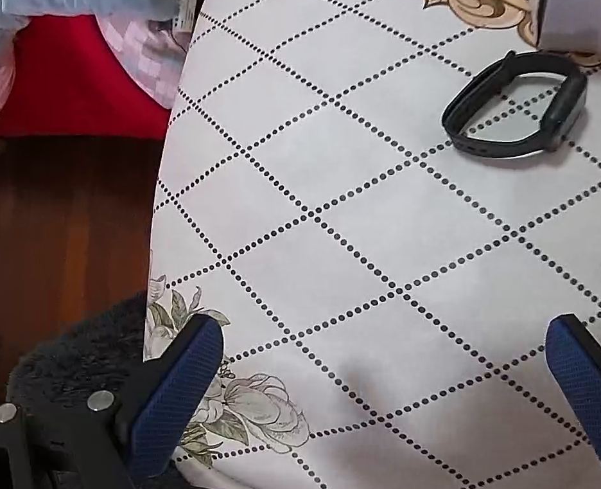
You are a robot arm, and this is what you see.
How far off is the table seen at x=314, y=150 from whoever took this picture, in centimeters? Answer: 21.7 cm
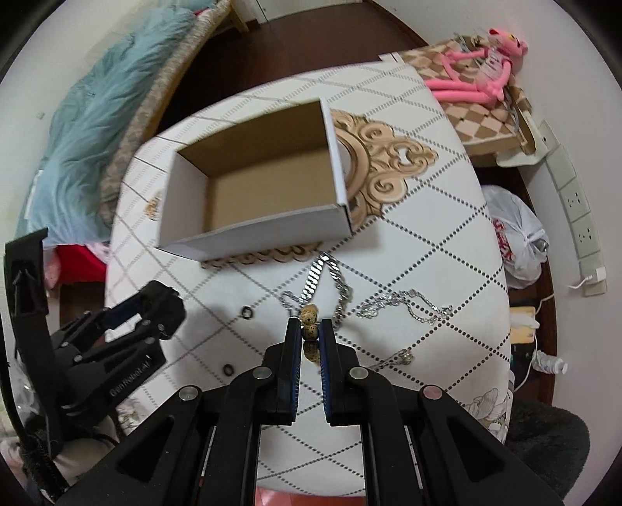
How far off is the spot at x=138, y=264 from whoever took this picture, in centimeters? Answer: 29.4 cm
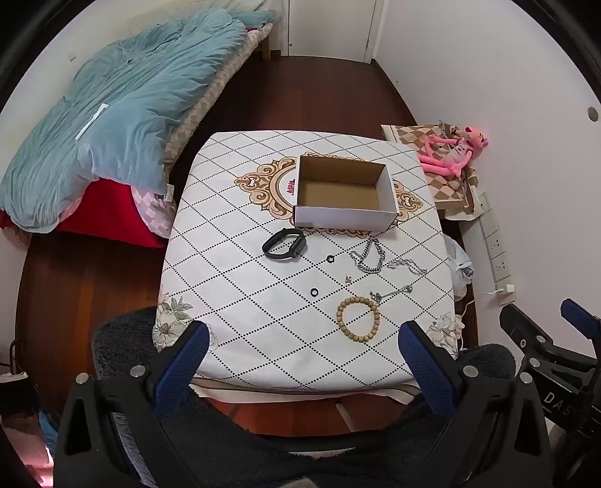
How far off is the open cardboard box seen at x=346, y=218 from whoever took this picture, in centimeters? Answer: 38.5 cm
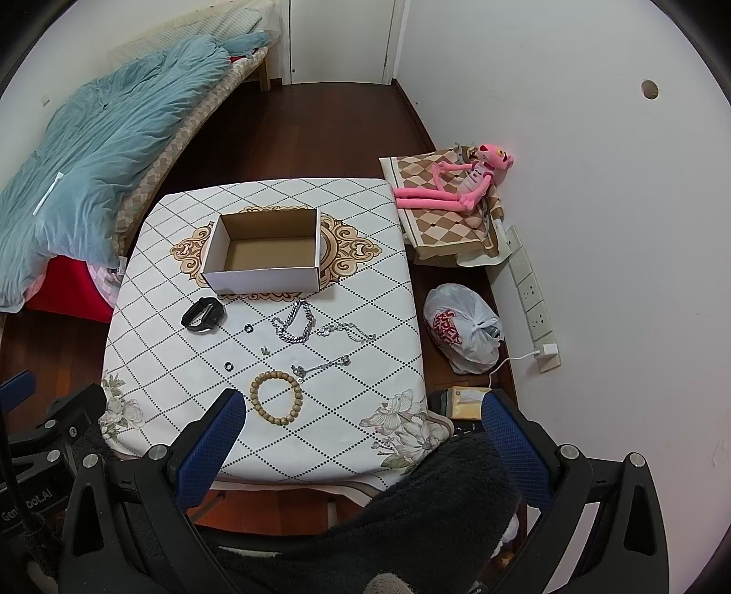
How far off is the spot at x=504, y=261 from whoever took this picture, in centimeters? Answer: 81.4 cm
